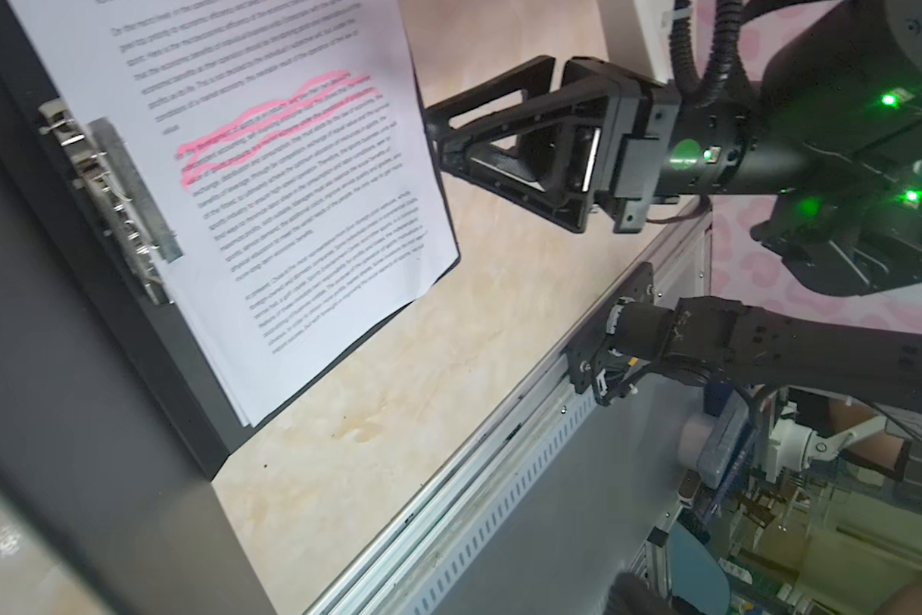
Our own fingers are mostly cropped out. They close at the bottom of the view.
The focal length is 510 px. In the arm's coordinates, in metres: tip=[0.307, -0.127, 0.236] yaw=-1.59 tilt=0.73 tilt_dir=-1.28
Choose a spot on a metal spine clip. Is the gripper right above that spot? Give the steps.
Metal spine clip: at (98, 180)
Going straight down, the gripper lands at: (101, 329)
Offset right in the picture ≈ 0.008 m
Offset up in the picture ≈ 0.067 m
Picture right, in the arm's axes = (cos(yaw), sin(yaw)) = (cos(-1.59), sin(-1.59)) = (-0.019, -1.000)
Picture up, in the arm's axes = (-sin(yaw), cos(yaw)) = (1.000, -0.019)
Move = offset right × picture right + offset up × picture up = 0.008 × (-0.019, -1.000) + 0.067 × (1.000, -0.019) = (0.067, -0.009) m
Target = tip + move = (0.307, -0.127) + (0.067, -0.009) = (0.374, -0.136) m
Distance to move = √(0.067² + (-0.009)²) = 0.068 m
Lined up (within 0.02 m)? 0.068 ≥ 0.02, so no
